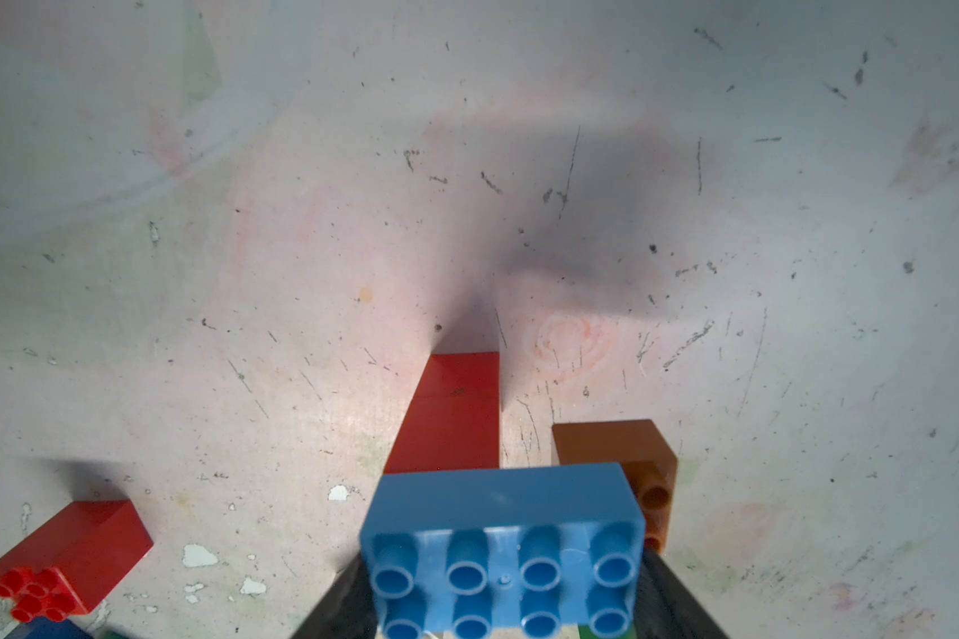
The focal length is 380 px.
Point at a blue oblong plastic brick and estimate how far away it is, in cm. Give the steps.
Position in the image: (537, 535)
Edge pixels: (366, 560), (641, 548)
Apparent span = √((641 - 366)² + (560 - 548)²) = 275 px
Physical span ≈ 5.7 cm
Distance = focal length × physical span / apparent span = 380 × 5.7 / 275 = 7.9 cm
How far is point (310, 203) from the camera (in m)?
0.15
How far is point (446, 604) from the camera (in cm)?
8.3
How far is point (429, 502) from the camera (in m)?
0.08
